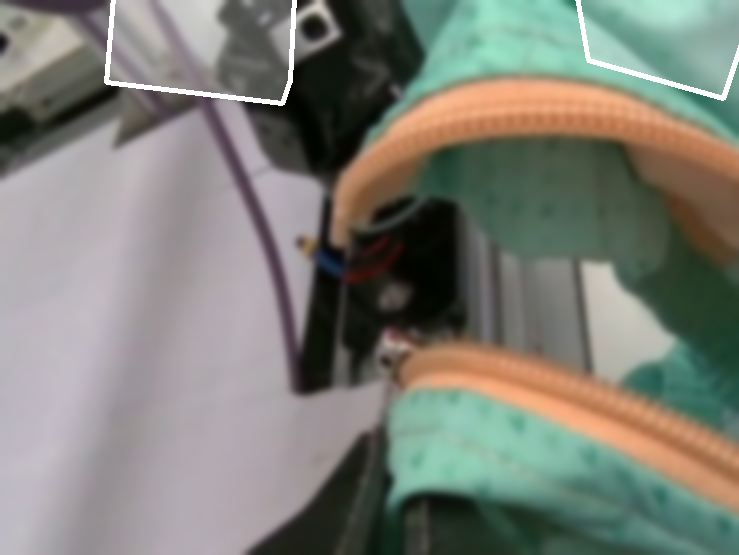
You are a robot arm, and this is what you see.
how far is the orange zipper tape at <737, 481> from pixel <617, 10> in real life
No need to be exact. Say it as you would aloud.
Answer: three inches
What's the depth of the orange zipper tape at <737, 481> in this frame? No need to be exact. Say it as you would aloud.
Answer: four inches
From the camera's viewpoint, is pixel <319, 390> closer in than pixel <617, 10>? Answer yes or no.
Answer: no
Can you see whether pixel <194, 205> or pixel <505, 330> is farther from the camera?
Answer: pixel <194, 205>
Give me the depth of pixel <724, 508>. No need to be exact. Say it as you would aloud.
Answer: four inches
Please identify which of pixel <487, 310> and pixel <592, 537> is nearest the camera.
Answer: pixel <592, 537>
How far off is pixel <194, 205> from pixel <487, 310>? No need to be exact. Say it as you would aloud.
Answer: thirteen inches
